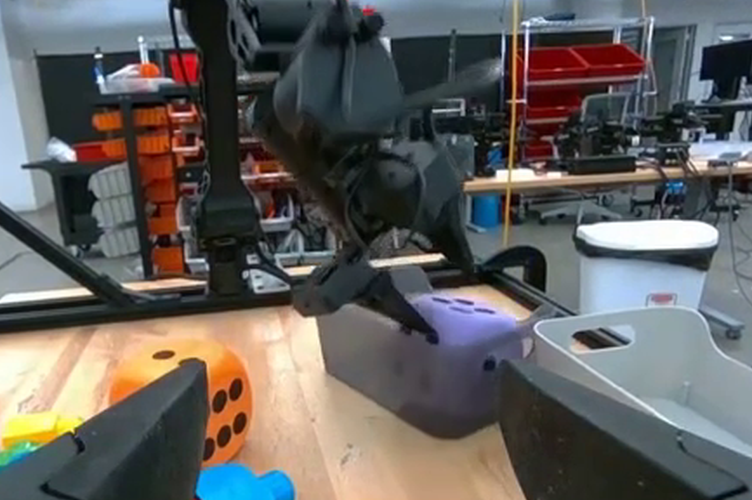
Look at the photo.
| end effector aim correction toward the grey bin located at <407, 389> | Right by 7.8 cm, then down by 18.0 cm. |
| fingertip approach offset of the grey bin located at <407, 389> | 30.0 cm. |
